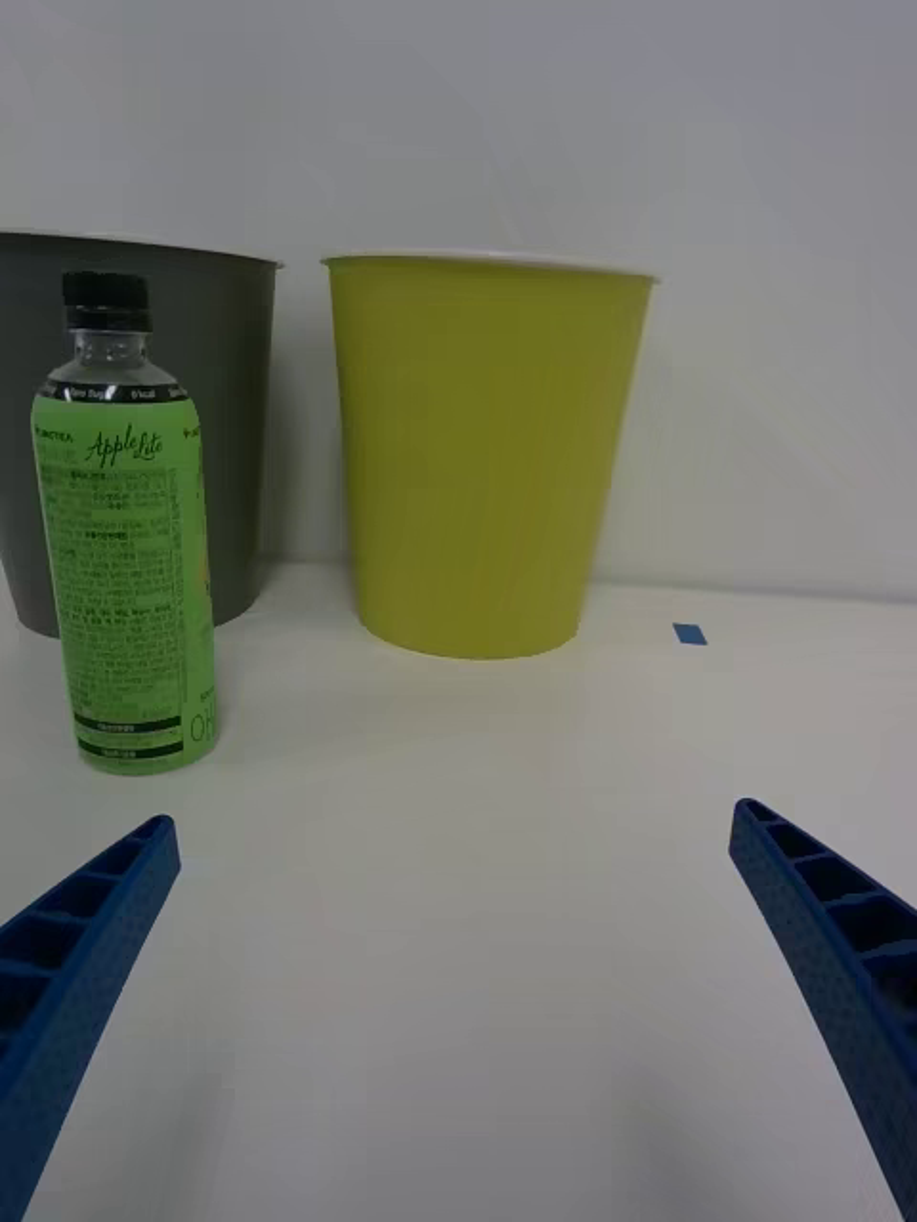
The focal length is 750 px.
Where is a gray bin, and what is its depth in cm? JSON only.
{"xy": [211, 325], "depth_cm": 41.7}
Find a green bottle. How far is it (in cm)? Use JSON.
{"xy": [119, 464], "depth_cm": 28.1}
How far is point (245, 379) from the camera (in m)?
0.458
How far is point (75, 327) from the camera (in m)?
0.281
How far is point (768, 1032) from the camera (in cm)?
22.8
